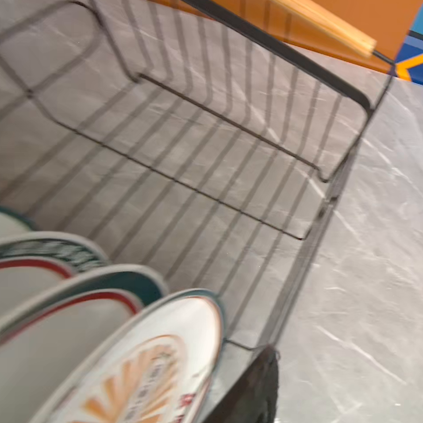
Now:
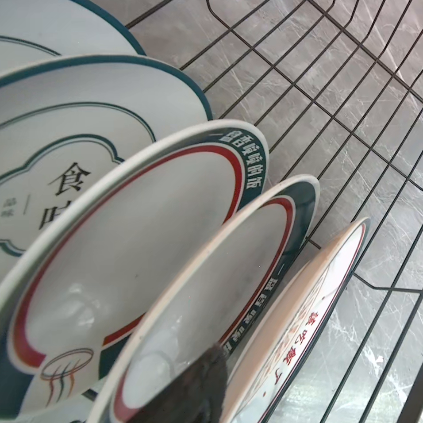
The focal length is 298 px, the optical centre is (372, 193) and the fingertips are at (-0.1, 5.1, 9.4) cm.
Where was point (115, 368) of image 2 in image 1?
out of view
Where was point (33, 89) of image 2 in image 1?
out of view
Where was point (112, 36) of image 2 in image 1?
out of view
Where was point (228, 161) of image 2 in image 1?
[42, 268]
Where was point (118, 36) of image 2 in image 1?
out of view
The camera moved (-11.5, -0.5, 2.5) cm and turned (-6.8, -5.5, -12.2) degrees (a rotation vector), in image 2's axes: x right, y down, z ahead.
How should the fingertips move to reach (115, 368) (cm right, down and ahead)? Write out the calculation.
Match in image 1: out of view, so can't triangulate
Depth ≈ 10.8 cm
Right of the camera ≈ -9.3 cm
Down from the camera ≈ 6.0 cm
Offset = (right, down, depth) − fingertips = (-9.3, 6.0, 10.8) − (-0.1, 5.1, 9.4) = (-9.2, 0.9, 1.4) cm
Between the fingers? no
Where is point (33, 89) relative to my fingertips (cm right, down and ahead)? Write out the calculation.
Match in image 1: out of view, so can't triangulate
Depth ≈ 12.4 cm
Right of the camera ≈ -14.1 cm
Down from the camera ≈ -4.1 cm
Offset = (right, down, depth) − fingertips = (-14.1, -4.1, 12.4) − (-0.1, 5.1, 9.4) = (-14.0, -9.2, 3.0) cm
Between the fingers? no
